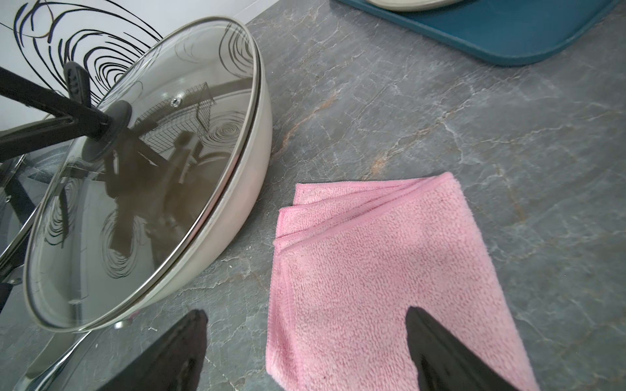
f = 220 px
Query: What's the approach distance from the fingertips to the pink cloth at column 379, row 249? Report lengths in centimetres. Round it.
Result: Counting only the direction the gripper points, the pink cloth at column 379, row 249 is ahead of the jaw tips by 7 centimetres.
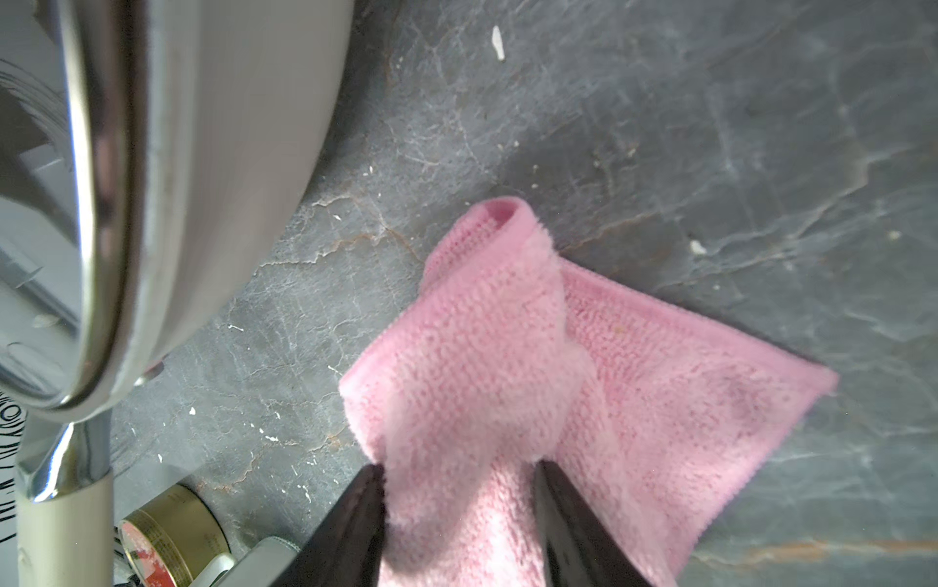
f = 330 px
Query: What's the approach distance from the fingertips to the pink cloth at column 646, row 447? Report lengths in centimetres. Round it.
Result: Counting only the direction the gripper points, the pink cloth at column 646, row 447 is ahead of the jaw tips by 1 centimetre.
